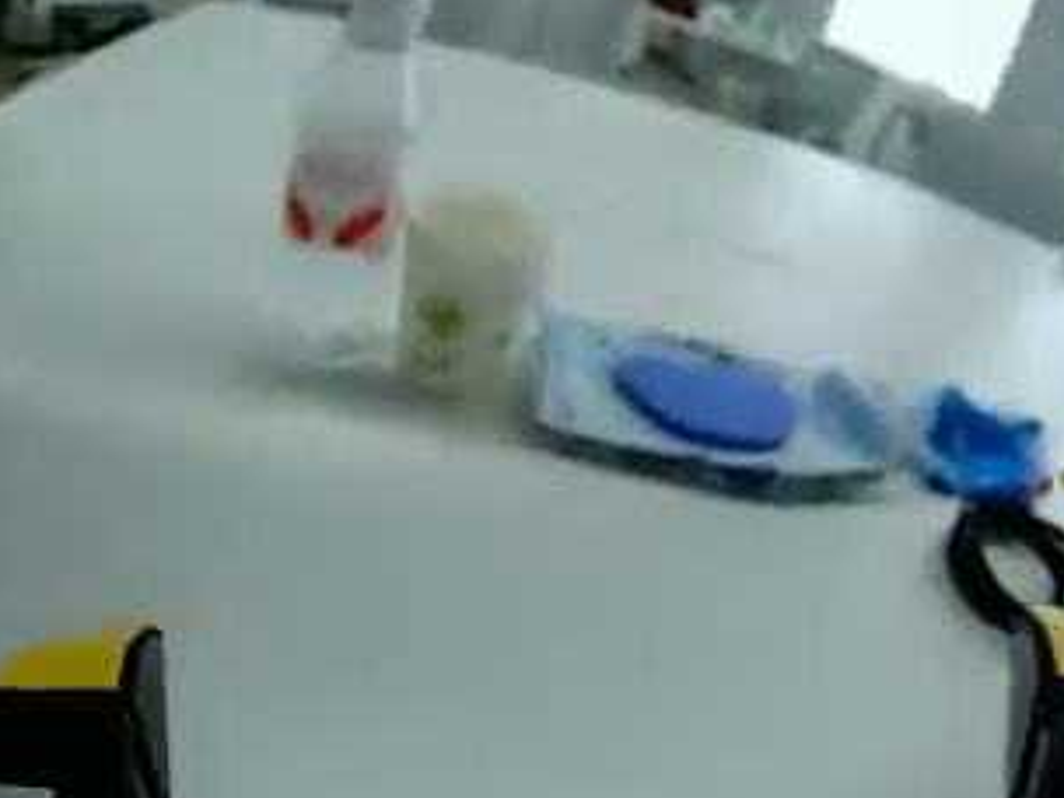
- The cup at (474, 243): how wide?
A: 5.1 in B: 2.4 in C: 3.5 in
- B
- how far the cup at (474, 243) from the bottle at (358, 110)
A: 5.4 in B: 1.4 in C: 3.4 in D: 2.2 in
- C
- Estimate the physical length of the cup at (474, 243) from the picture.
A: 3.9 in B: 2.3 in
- A
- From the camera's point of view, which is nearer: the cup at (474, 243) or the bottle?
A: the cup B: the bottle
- B
